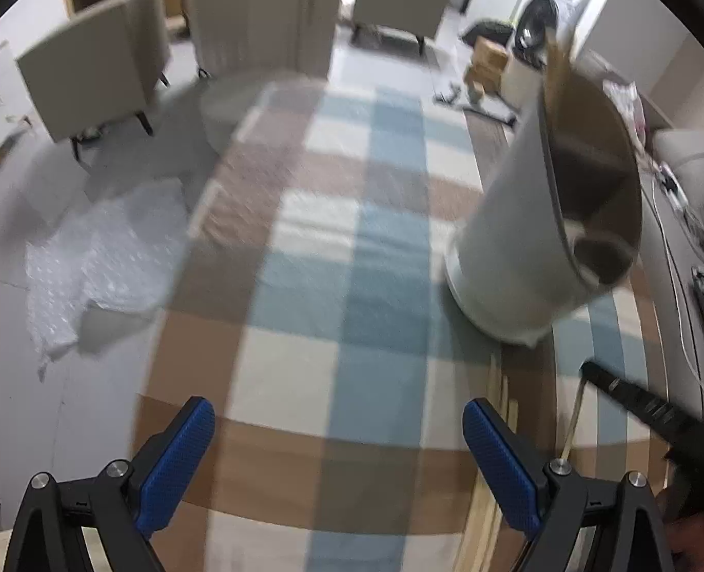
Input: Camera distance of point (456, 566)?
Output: Approximately 144 millimetres.
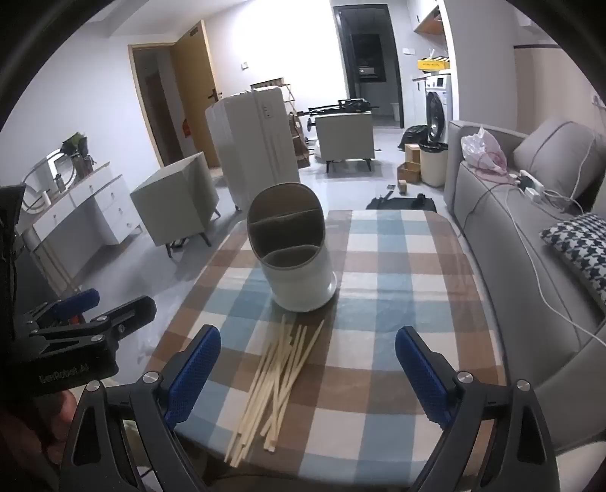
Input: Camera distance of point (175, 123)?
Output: Approximately 2641 millimetres.
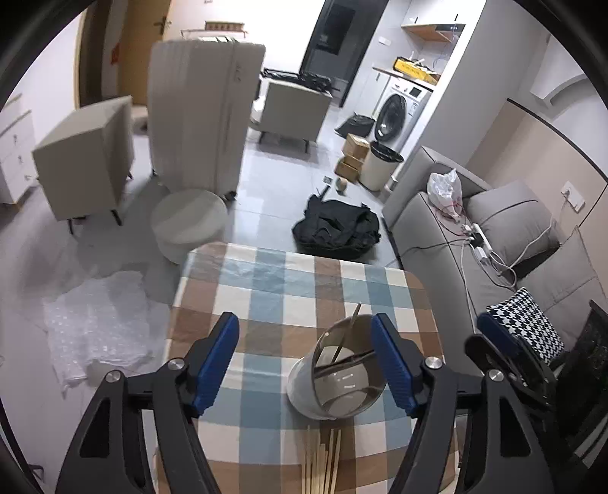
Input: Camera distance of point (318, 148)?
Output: Approximately 1716 millimetres.
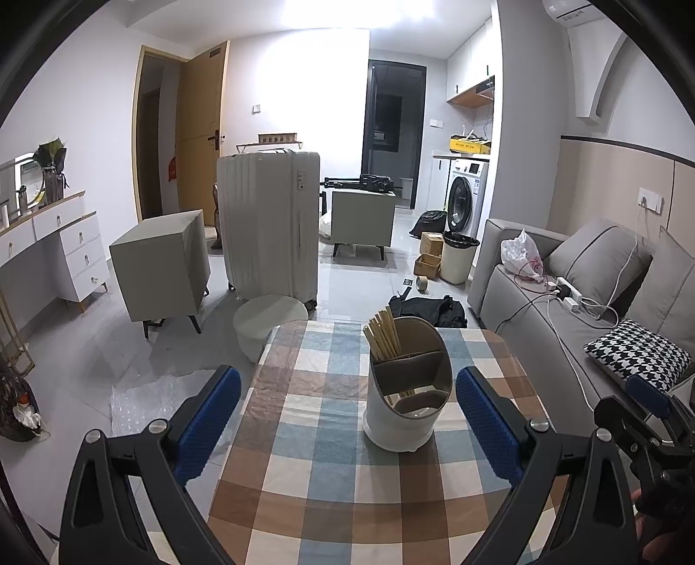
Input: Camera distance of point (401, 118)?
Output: Approximately 3381 millimetres.
